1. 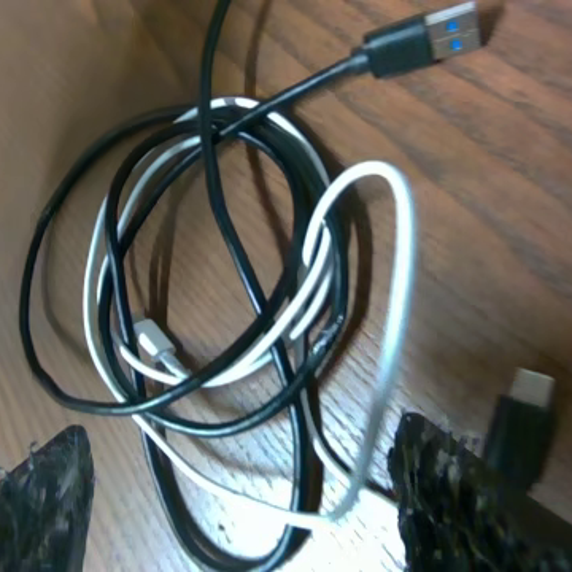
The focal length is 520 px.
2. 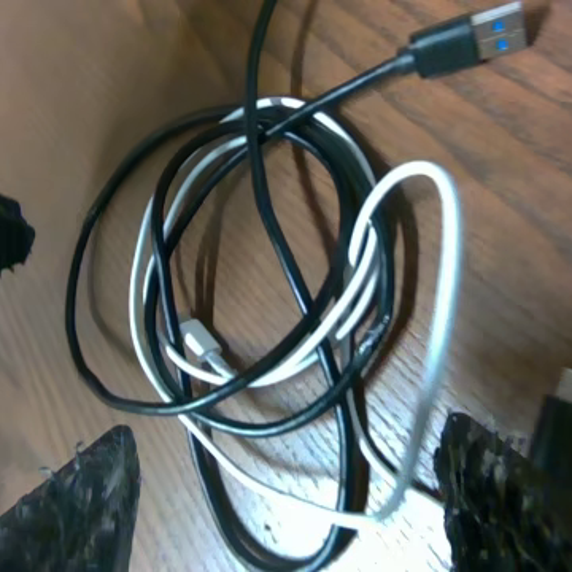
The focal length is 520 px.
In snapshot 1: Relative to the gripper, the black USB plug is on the right.
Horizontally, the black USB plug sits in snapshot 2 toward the right.
